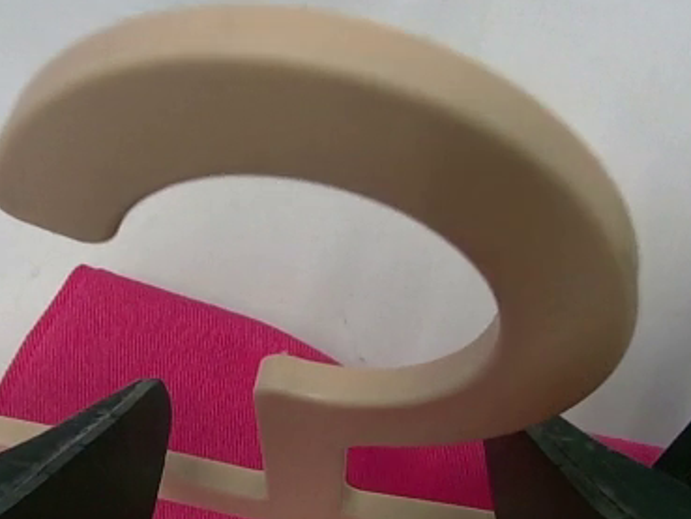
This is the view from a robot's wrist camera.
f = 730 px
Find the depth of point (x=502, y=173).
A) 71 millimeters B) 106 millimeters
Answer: A
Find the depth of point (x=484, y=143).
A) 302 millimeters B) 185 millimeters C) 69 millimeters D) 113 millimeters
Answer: C
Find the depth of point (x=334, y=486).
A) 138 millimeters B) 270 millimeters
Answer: A
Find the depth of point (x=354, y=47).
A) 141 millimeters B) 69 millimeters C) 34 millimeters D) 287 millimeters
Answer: B
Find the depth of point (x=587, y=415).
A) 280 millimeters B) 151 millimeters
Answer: A
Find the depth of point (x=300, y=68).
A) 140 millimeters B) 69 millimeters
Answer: B
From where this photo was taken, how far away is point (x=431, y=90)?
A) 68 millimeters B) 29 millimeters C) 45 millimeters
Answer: A
